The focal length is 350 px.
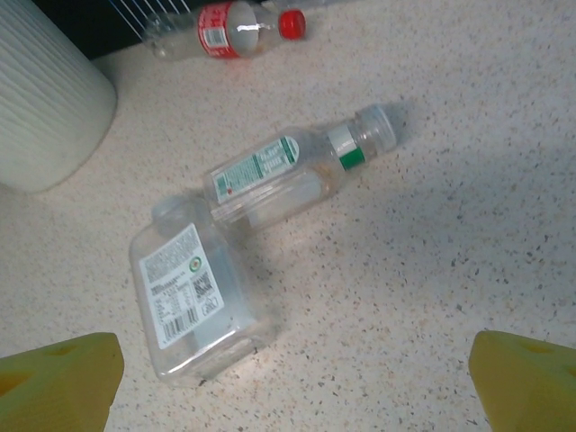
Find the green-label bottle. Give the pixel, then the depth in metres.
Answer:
(288,166), 0.273 metres

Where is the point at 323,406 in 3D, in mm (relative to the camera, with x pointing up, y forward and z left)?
(-130, 244, -24)

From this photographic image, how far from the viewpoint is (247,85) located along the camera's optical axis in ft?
1.402

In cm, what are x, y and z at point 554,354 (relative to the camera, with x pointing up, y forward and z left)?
(-2.9, 7.5, -5.7)

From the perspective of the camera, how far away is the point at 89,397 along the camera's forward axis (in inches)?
3.14

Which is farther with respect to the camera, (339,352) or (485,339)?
(339,352)

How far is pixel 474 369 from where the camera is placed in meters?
0.092

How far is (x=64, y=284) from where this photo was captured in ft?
1.329

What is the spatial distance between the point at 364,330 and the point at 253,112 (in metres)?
0.269

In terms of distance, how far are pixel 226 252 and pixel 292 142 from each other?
0.101 metres

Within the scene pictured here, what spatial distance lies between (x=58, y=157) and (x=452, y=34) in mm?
498

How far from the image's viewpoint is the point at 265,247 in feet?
1.048

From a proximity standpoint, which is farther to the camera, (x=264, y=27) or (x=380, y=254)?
(x=264, y=27)

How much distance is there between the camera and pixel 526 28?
30.8 centimetres

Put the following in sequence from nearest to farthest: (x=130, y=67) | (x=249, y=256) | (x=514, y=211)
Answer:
(x=514, y=211) → (x=249, y=256) → (x=130, y=67)

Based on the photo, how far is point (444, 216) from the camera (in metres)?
0.268

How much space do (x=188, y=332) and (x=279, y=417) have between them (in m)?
0.090

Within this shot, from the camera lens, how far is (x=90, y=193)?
18.13 inches
